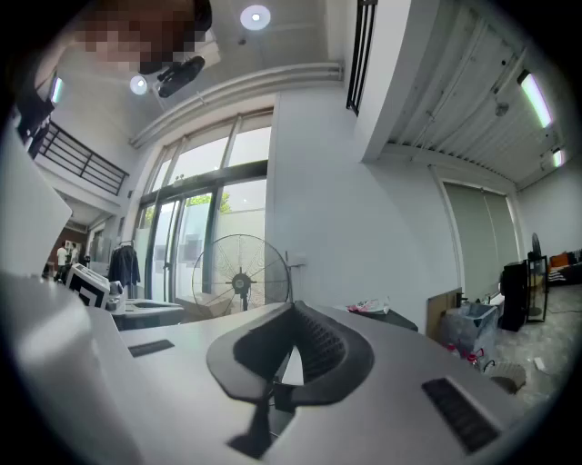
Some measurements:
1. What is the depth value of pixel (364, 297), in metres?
Approximately 1.21 metres
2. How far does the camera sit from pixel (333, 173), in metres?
Approximately 1.58 metres
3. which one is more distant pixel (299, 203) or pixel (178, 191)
Pixel (178, 191)
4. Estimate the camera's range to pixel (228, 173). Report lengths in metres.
Approximately 2.10 metres
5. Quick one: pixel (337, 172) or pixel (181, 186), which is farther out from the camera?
Pixel (181, 186)
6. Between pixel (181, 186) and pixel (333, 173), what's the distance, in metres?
Approximately 2.73 metres
